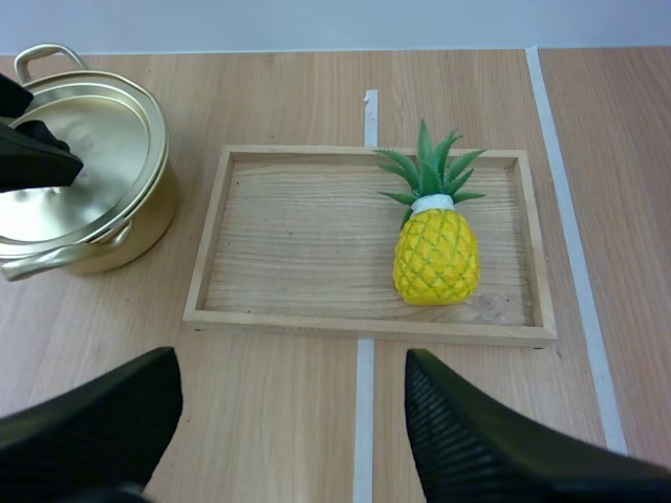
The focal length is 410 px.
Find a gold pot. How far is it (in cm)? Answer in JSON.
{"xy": [91, 225], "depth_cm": 27.2}
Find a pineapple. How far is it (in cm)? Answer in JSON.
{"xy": [436, 262], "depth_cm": 25.4}
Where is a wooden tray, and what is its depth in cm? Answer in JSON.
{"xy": [295, 259], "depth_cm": 32.2}
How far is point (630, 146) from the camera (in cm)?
35.8
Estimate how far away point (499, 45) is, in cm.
41.7
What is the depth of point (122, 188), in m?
0.287
